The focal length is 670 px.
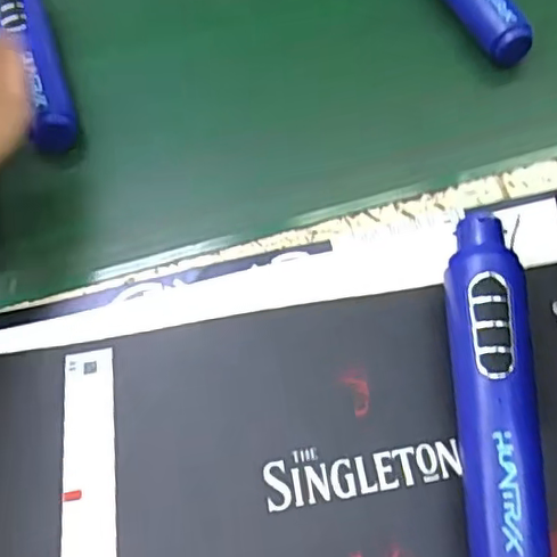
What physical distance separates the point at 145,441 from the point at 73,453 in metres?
0.034

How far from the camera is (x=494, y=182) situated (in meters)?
0.397

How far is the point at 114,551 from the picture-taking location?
307 mm

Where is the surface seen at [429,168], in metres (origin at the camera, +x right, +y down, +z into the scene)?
(0.107, -0.078, 0.467)

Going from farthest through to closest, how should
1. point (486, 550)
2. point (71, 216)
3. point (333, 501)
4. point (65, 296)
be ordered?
point (71, 216), point (65, 296), point (333, 501), point (486, 550)

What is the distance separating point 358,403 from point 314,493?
1.86 inches

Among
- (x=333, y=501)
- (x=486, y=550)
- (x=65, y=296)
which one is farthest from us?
(x=65, y=296)

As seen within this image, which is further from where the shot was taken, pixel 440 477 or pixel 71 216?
pixel 71 216

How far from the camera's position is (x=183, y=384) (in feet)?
1.125

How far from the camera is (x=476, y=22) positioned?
444 mm

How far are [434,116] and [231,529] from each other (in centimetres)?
30.1

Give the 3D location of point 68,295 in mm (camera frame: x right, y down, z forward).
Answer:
(-114, 9, 377)

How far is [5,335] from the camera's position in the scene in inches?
13.91

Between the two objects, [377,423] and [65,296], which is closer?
[377,423]

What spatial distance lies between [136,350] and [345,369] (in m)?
0.108

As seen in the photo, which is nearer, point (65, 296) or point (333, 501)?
point (333, 501)

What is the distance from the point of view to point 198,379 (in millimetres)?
343

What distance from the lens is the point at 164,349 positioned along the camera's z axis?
35.2cm

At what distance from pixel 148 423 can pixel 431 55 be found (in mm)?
310

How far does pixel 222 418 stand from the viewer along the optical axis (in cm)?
33.3

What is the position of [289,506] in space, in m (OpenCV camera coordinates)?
(0.005, 0.103, 0.311)

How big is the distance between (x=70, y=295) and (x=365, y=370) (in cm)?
16.6

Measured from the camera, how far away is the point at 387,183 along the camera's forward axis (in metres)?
0.479
